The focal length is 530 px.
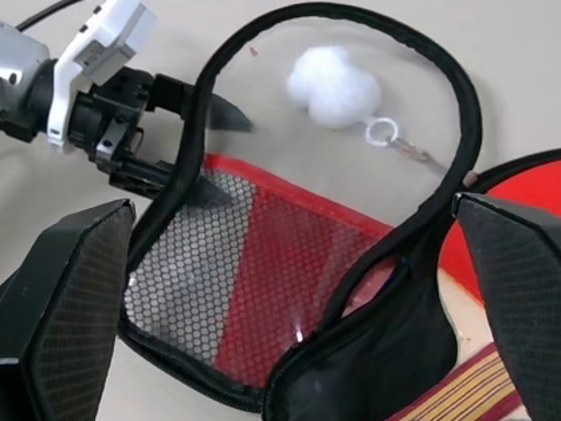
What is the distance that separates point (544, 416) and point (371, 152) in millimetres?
294

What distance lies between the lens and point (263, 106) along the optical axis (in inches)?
15.96

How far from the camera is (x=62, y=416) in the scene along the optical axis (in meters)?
0.068

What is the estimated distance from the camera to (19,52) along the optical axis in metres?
0.300

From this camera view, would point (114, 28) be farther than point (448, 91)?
No

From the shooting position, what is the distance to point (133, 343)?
279 millimetres

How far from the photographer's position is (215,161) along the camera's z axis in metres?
0.340

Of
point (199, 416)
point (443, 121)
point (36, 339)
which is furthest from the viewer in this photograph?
point (443, 121)

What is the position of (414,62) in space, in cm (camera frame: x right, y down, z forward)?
(10.3, -11.5, 41.2)

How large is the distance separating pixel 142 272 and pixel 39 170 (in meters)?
0.155

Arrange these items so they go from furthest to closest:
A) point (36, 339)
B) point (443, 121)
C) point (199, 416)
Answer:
point (443, 121) > point (199, 416) > point (36, 339)

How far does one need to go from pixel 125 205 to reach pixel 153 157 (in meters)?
0.293

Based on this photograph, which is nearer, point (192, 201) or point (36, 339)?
point (36, 339)

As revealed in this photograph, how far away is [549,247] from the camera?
78 mm

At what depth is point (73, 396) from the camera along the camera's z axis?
0.072 meters

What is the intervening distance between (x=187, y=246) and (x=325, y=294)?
8.5cm

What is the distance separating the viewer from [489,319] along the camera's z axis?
0.101 meters

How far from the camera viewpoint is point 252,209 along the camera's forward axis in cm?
32.0

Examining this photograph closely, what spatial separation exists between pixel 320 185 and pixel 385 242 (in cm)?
8.0

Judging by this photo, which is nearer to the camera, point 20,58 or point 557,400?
point 557,400

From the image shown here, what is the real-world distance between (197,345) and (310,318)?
0.196 ft

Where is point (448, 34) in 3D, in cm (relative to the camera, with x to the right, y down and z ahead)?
(13.6, -14.4, 43.1)

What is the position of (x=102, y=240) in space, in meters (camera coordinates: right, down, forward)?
(-0.029, 0.005, 0.085)
